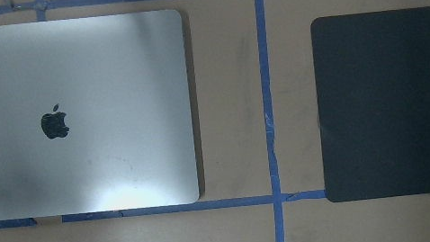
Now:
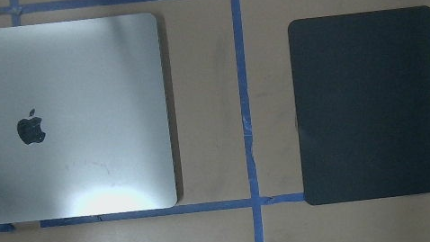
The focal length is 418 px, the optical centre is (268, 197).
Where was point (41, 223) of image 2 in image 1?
[63, 218]
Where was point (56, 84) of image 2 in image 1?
[80, 79]
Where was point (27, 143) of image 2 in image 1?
[51, 138]
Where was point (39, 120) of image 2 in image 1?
[62, 115]
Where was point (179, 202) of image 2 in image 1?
[201, 198]
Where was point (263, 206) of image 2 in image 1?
[284, 203]
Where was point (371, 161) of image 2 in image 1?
[393, 159]
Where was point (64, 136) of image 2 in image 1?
[87, 131]
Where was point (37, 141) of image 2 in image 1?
[61, 136]
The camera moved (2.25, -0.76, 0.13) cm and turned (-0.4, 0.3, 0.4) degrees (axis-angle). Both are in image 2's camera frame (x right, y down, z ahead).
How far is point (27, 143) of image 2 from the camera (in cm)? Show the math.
Match in image 1: (51, 138)
Lens distortion: small
Corrected for the turn = (51, 138) rotated by (0.4, -0.3, -0.4) degrees = (48, 136)
Parallax in x = 48 − 27 = 21 px
Pixels from centre = 48 − 268 = -220 px
Depth = (focal length × move right − pixels from centre × move ahead) / parallax = (418 × 2.25 − (-220) × 0.13) / 21 = (940.5 − (-28.6)) / 21 = 969.1 / 21 = 46.1 cm
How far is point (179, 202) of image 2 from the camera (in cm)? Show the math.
Match in image 1: (201, 198)
Lens distortion: small
Corrected for the turn = (201, 198) rotated by (0.4, -0.3, -0.4) degrees = (199, 196)
Parallax in x = 199 − 179 = 20 px
Pixels from centre = 199 − 268 = -69 px
Depth = (focal length × move right − pixels from centre × move ahead) / parallax = (418 × 2.25 − (-69) × 0.13) / 20 = (940.5 − (-8.97)) / 20 = 949.47 / 20 = 47.5 cm
